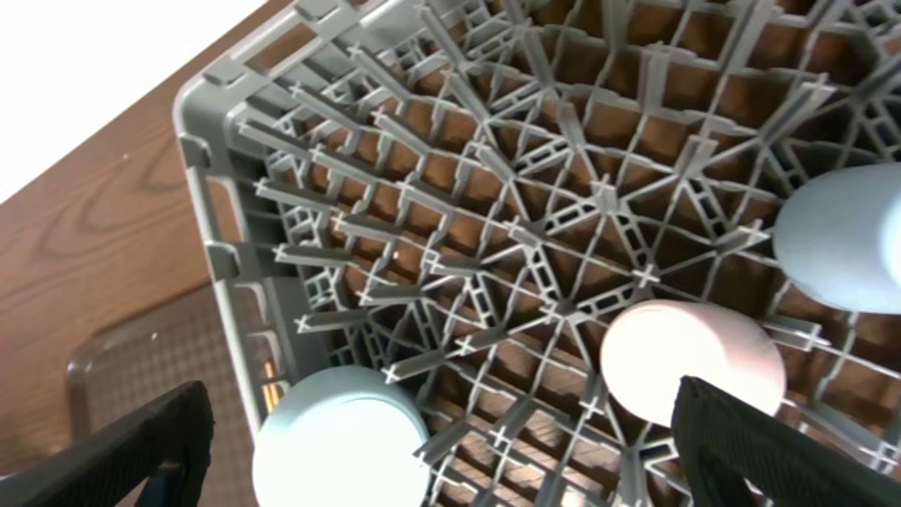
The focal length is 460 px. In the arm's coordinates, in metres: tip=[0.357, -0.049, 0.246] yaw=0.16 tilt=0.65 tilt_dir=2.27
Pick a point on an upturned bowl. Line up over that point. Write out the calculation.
Upturned bowl: at (339, 444)
Where the gripper would land: (574, 339)
Error right in the picture ≈ -0.131 m
Error up in the picture ≈ -0.061 m
Picture right, in the arm's axes = (cos(yaw), sin(yaw)) = (cos(0.16), sin(0.16)) = (0.987, 0.159)
Picture up, in the arm's axes = (-sin(yaw), cos(yaw)) = (-0.159, 0.987)
Move = error right · picture right + error up · picture up = -0.131 · (0.987, 0.159) + (-0.061) · (-0.159, 0.987) = (-0.120, -0.081) m
Target = tip + move = (0.357, -0.049) + (-0.120, -0.081) = (0.237, -0.130) m
Length of the move = √((-0.120)² + (-0.081)²) = 0.145 m
Lined up to begin with (within 0.02 m)? 0.145 ≥ 0.02, so no
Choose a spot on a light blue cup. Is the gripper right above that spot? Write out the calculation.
Light blue cup: at (845, 233)
Where the gripper would land: (574, 339)
Error right in the picture ≈ 0.128 m
Error up in the picture ≈ 0.056 m
Picture right, in the arm's axes = (cos(yaw), sin(yaw)) = (cos(0.16), sin(0.16)) = (0.987, 0.159)
Picture up, in the arm's axes = (-sin(yaw), cos(yaw)) = (-0.159, 0.987)
Move = error right · picture right + error up · picture up = 0.128 · (0.987, 0.159) + 0.056 · (-0.159, 0.987) = (0.117, 0.076) m
Target = tip + move = (0.357, -0.049) + (0.117, 0.076) = (0.474, 0.027) m
Length of the move = √(0.117² + 0.076²) = 0.140 m
Lined up (within 0.02 m)? 0.140 ≥ 0.02, so no
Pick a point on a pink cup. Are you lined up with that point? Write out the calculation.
Pink cup: at (690, 358)
Where the gripper would land: (574, 339)
Error right in the picture ≈ 0.062 m
Error up in the picture ≈ 0.000 m
Picture right, in the arm's axes = (cos(yaw), sin(yaw)) = (cos(0.16), sin(0.16)) = (0.987, 0.159)
Picture up, in the arm's axes = (-sin(yaw), cos(yaw)) = (-0.159, 0.987)
Move = error right · picture right + error up · picture up = 0.062 · (0.987, 0.159) + 0.000 · (-0.159, 0.987) = (0.061, 0.010) m
Target = tip + move = (0.357, -0.049) + (0.061, 0.010) = (0.418, -0.039) m
Length of the move = √(0.061² + 0.010²) = 0.062 m
Lined up (within 0.02 m)? 0.062 ≥ 0.02, so no
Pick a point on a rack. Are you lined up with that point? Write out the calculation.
Rack: at (213, 211)
Where the gripper would land: (574, 339)
Error right in the picture ≈ -0.255 m
Error up in the picture ≈ 0.093 m
Picture right, in the arm's axes = (cos(yaw), sin(yaw)) = (cos(0.16), sin(0.16)) = (0.987, 0.159)
Picture up, in the arm's axes = (-sin(yaw), cos(yaw)) = (-0.159, 0.987)
Move = error right · picture right + error up · picture up = -0.255 · (0.987, 0.159) + 0.093 · (-0.159, 0.987) = (-0.266, 0.051) m
Target = tip + move = (0.357, -0.049) + (-0.266, 0.051) = (0.091, 0.002) m
Length of the move = √((-0.266)² + 0.051²) = 0.271 m
Lined up (within 0.02 m)? 0.271 ≥ 0.02, so no
